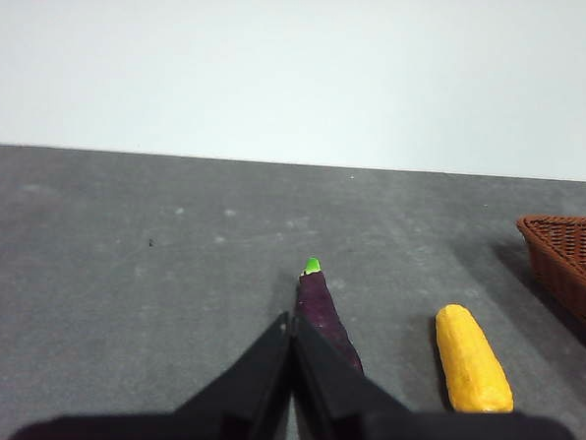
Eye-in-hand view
Measure the sideways offset of the slim purple eggplant from the jaws. Report lengths in centimeters. Digits only. Positive means right.

2.2

What's the depth to the slim purple eggplant in centimeters? Digits only.

39.2

